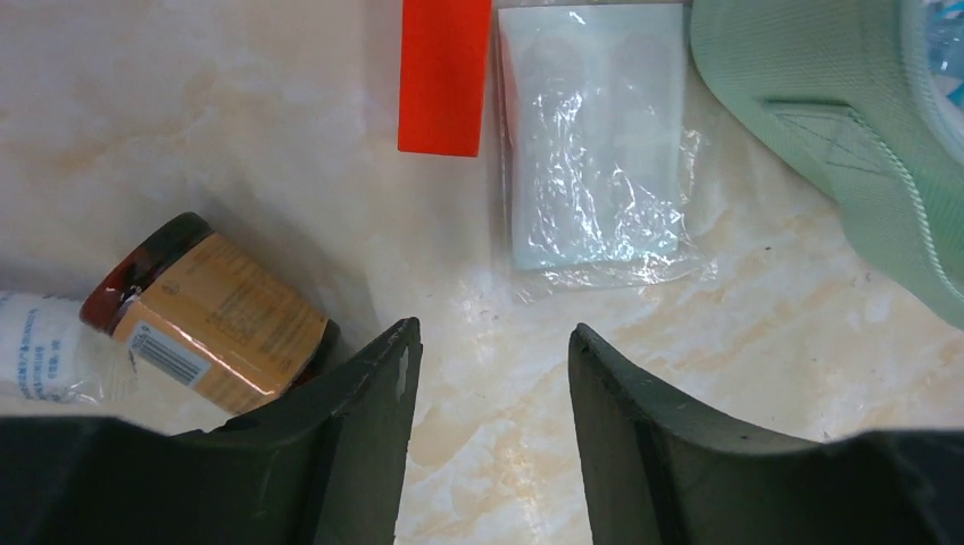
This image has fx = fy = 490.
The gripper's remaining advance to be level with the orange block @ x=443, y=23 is 6cm.
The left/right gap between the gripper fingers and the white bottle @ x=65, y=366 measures 14cm to the left.
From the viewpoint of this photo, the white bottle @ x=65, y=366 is 16cm away.
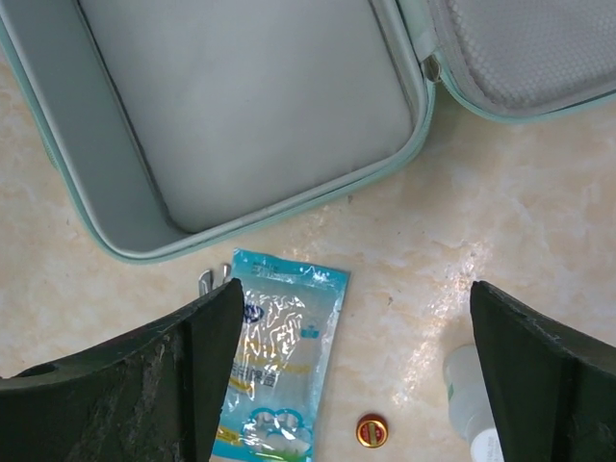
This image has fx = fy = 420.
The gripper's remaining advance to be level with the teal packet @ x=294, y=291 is 10cm.
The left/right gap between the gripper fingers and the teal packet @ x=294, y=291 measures 5cm to the left.
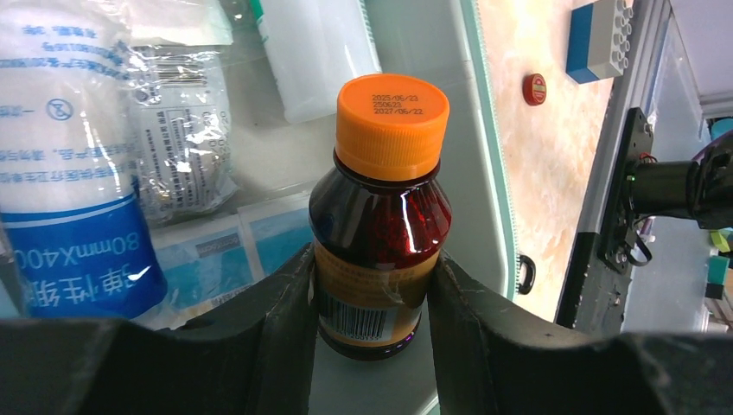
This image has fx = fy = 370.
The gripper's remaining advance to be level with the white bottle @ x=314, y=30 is 5cm.
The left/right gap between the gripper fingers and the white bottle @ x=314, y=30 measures 2cm to the left.
